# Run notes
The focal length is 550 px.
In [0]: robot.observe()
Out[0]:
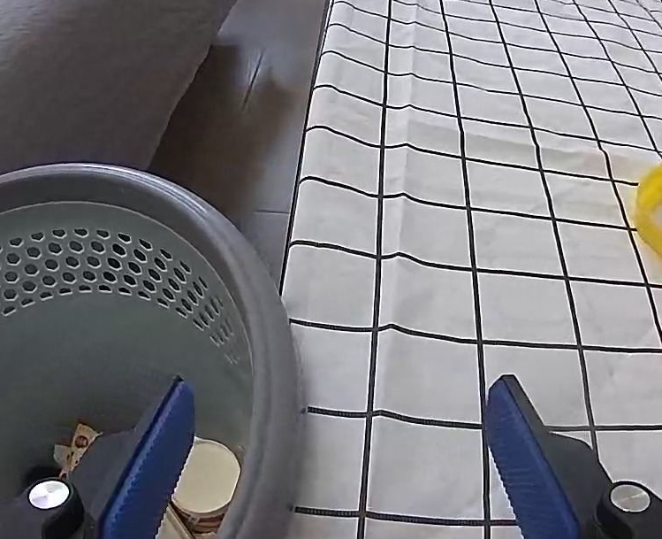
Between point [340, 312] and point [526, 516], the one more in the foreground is point [526, 516].
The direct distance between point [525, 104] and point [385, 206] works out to 14.5cm.
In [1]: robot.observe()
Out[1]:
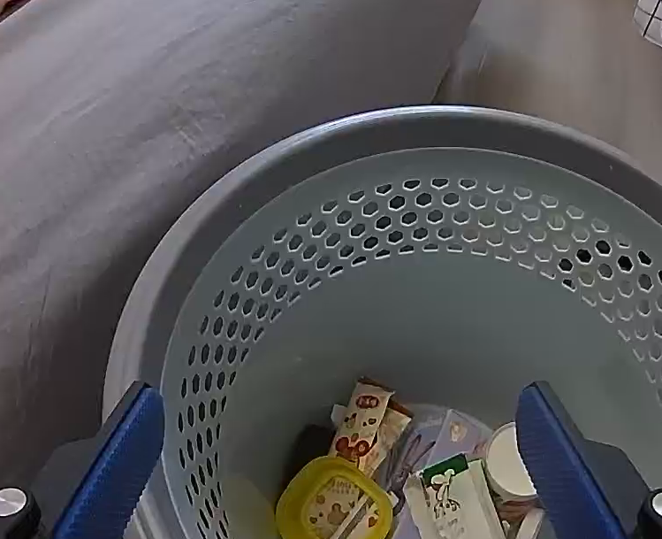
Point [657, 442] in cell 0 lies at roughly 19.2cm from the camera.
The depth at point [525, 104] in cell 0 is 33.4cm.
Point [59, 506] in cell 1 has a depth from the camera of 7.2cm.
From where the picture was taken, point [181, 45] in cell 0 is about 70.1cm away.
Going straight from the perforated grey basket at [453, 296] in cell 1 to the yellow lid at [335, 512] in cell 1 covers 16.0cm.
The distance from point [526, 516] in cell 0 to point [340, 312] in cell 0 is 14.7cm.
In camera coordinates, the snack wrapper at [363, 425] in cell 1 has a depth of 35.5cm.
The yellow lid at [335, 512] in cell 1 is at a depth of 33.4cm.
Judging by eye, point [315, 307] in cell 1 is 30.2cm from the camera.
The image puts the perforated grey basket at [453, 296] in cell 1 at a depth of 32.5cm.
